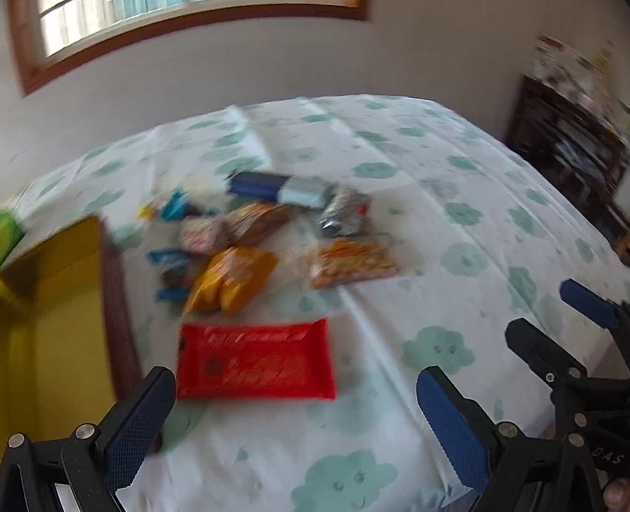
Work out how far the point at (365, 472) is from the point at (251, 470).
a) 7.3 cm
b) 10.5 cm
a
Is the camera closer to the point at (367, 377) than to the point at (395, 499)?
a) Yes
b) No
b
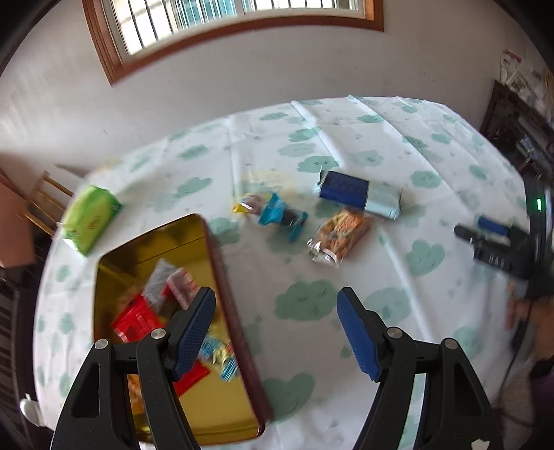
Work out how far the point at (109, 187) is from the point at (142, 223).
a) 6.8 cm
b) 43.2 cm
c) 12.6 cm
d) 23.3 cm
d
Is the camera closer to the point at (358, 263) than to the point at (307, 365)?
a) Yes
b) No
b
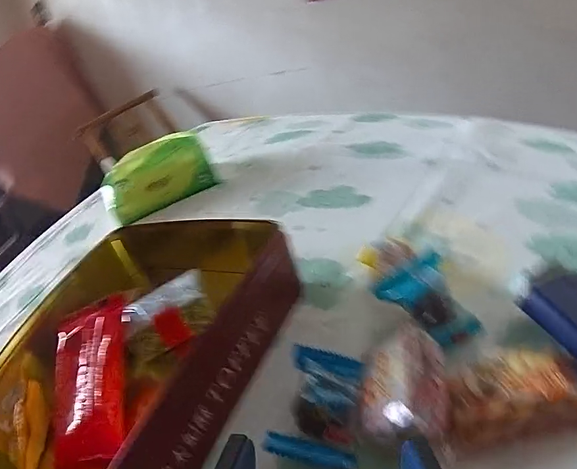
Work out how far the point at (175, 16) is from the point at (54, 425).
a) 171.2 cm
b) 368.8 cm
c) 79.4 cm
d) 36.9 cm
a
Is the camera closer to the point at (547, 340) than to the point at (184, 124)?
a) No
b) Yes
b
